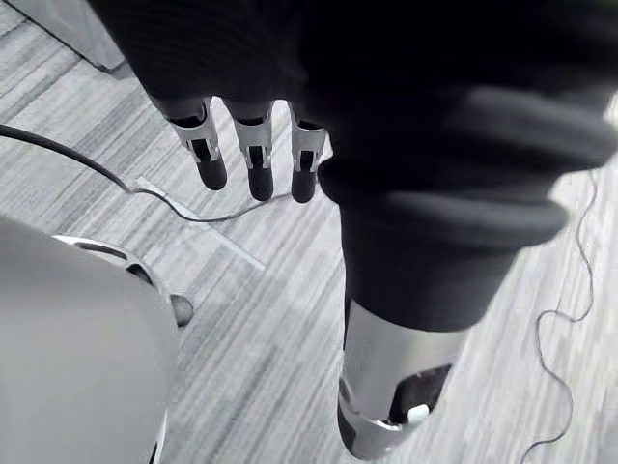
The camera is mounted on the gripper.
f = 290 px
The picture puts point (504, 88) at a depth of 4.6cm.
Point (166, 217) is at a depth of 62.1cm.
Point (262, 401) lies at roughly 61.9cm from the camera.
